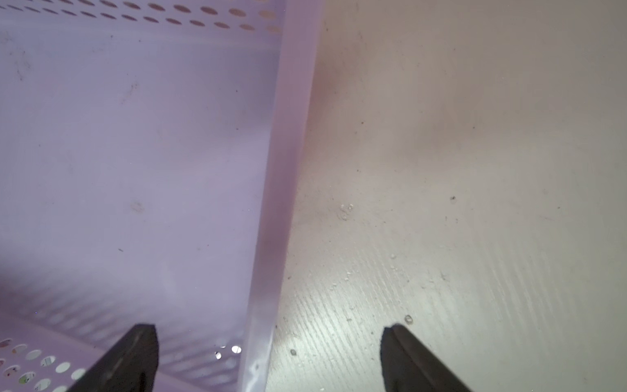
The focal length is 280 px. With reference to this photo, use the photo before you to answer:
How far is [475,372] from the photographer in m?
0.188

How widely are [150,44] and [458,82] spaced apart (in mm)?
191

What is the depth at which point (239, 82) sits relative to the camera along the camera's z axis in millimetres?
166

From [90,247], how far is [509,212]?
287mm

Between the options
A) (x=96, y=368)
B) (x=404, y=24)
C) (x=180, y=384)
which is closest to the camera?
(x=96, y=368)

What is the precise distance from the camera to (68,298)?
8.14 inches

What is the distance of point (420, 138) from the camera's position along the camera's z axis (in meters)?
0.167

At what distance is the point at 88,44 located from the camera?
0.558 ft

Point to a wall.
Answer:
[281, 153]

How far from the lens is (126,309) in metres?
0.202

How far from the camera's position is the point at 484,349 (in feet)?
0.608

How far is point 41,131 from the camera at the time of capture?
18.5cm

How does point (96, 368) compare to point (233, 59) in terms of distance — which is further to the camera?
point (233, 59)

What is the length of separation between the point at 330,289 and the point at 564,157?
0.144 meters

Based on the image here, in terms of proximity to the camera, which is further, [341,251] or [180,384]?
[180,384]

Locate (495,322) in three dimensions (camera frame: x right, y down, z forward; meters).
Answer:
(0.105, 0.069, 0.182)

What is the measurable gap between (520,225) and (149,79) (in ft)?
0.793

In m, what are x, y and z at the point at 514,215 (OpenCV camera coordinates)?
(0.109, 0.010, 0.171)
